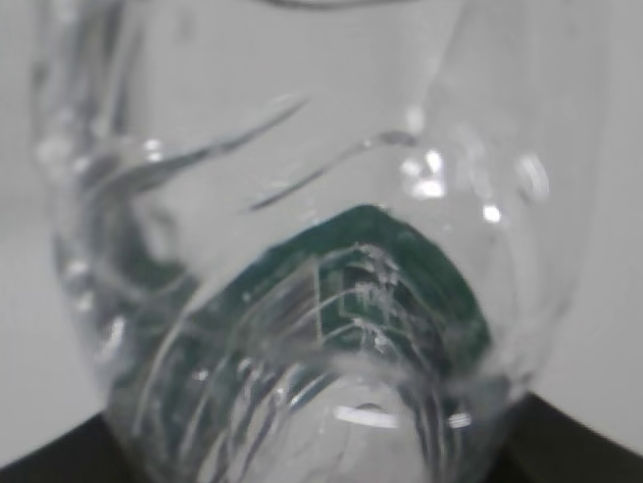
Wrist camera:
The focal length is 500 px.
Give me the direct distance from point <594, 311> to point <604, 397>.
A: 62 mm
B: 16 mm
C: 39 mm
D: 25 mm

A: 62 mm

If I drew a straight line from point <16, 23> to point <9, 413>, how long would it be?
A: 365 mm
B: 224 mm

B: 224 mm

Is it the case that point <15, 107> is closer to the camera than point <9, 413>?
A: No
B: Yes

B: Yes

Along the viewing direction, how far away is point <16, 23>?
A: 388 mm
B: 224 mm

B: 224 mm

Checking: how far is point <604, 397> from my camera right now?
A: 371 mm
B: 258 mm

A: 371 mm

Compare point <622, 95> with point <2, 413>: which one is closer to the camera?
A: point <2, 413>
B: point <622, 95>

A: point <2, 413>

